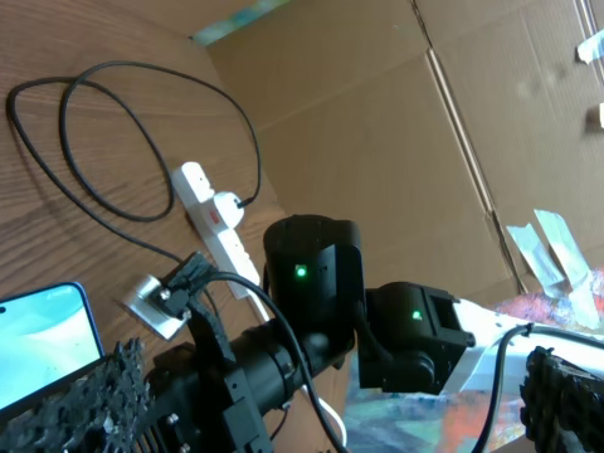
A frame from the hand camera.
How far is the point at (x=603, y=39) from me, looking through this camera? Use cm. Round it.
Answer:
76 cm from the camera.
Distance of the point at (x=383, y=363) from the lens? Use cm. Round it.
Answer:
The camera is 29 cm from the point at (x=383, y=363).
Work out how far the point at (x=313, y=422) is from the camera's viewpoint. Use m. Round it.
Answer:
0.67 m or so.
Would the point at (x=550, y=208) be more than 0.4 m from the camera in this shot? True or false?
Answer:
True
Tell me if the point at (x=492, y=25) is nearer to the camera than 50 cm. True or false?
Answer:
False
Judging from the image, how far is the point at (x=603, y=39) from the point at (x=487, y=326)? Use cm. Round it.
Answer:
Close to 77 cm.
